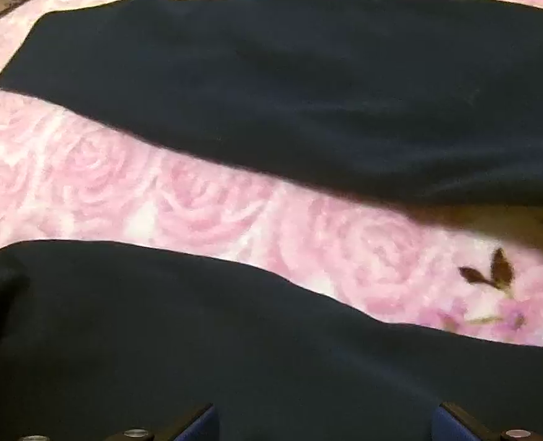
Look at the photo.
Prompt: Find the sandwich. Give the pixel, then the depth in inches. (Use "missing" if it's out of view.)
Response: missing

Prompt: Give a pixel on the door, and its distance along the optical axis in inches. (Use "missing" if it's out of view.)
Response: missing

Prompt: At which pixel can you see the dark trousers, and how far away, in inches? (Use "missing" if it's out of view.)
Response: (386, 107), 11.2 inches

